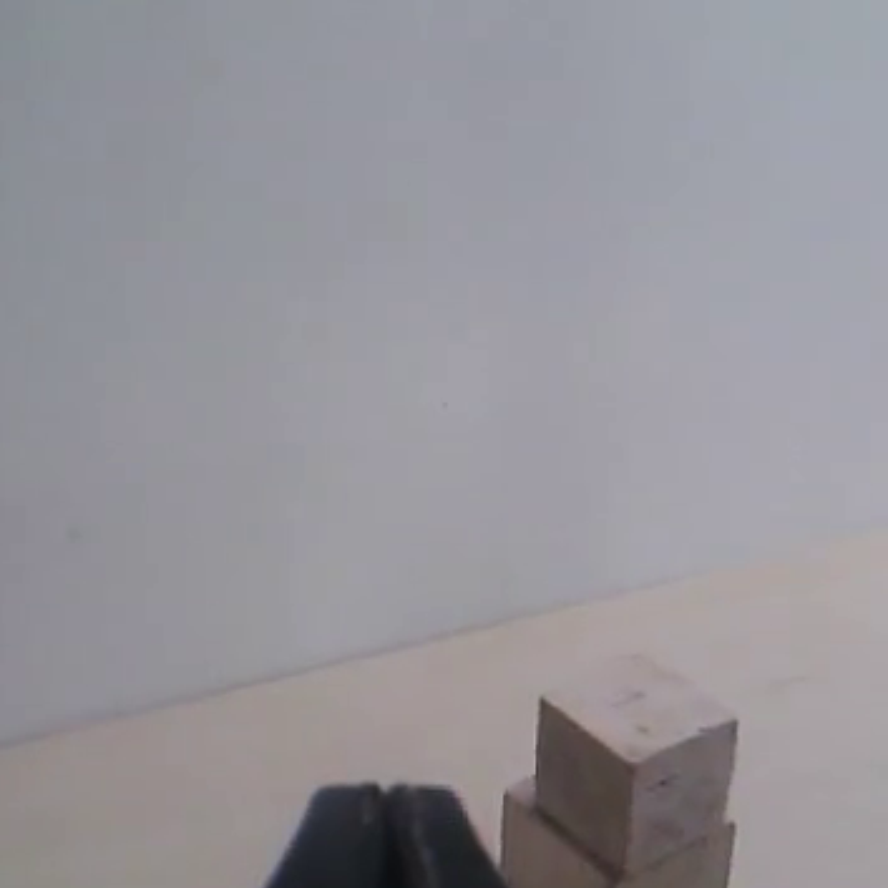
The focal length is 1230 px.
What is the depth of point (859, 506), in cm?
94.6
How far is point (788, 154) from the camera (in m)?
0.785
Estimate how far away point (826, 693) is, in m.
0.760
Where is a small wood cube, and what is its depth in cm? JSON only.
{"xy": [635, 743], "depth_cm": 33.1}
